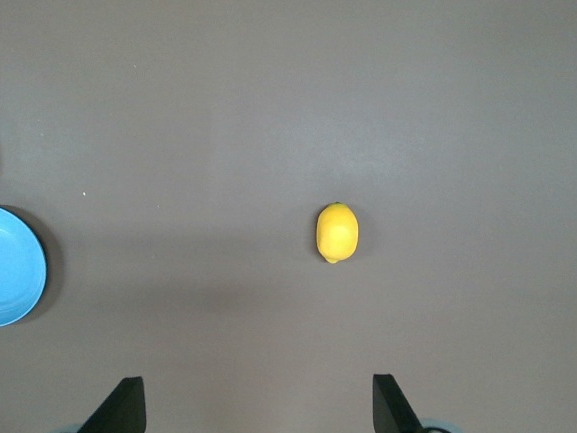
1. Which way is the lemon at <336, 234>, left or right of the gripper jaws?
right
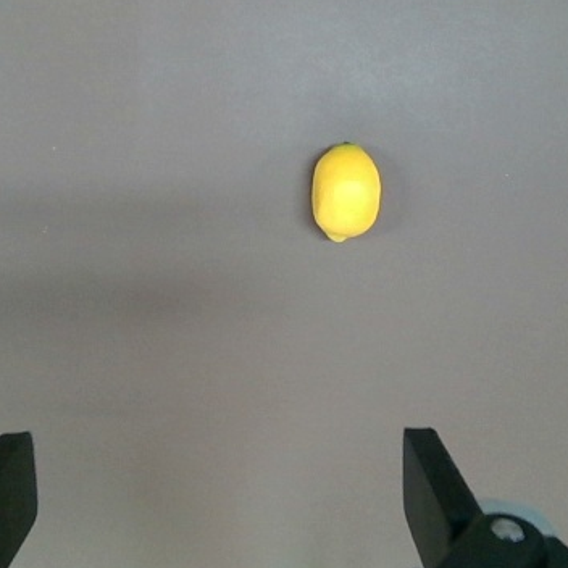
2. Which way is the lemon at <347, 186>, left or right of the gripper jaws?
right
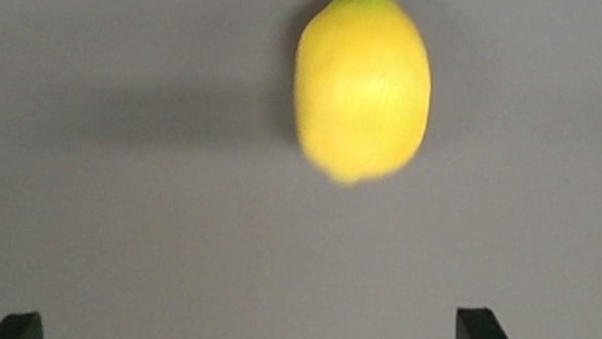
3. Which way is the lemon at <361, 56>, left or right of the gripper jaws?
right
